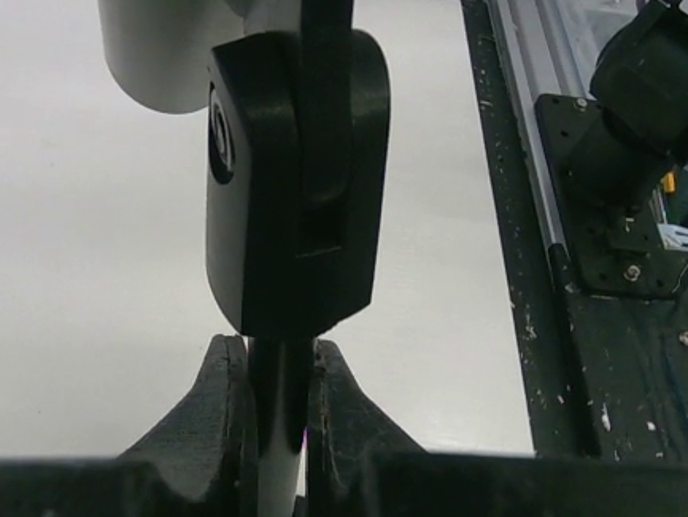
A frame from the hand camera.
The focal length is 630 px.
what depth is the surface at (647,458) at It's roughly 14.8 inches from the lens.
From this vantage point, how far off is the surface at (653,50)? 15.0 inches or so.
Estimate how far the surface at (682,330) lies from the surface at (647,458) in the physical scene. Estimated: 4.0 inches.
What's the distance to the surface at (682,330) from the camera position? Approximately 17.0 inches.
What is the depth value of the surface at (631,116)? 15.9 inches or so.
